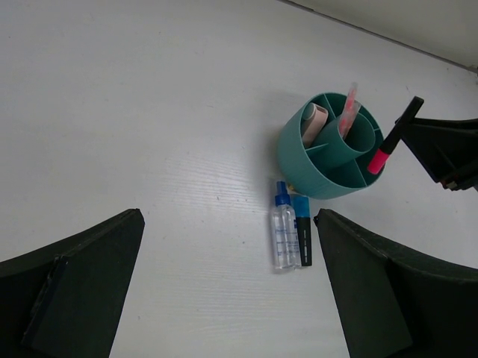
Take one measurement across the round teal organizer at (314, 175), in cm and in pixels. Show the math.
Actual span ≈ 15.5 cm
Edge pixels: (330, 93), (330, 198)
Span in the image = 198 − 93 = 105 px
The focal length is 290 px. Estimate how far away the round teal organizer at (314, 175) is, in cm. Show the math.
Distance from the camera = focal length × actual span / span in the image = 290 × 15.5 / 105 = 42.8 cm
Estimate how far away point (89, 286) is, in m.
0.10
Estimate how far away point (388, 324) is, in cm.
8.0
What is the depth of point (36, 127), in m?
0.37
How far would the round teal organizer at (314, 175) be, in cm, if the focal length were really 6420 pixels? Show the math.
Distance from the camera = focal length × actual span / span in the image = 6420 × 15.5 / 105 = 947.7 cm
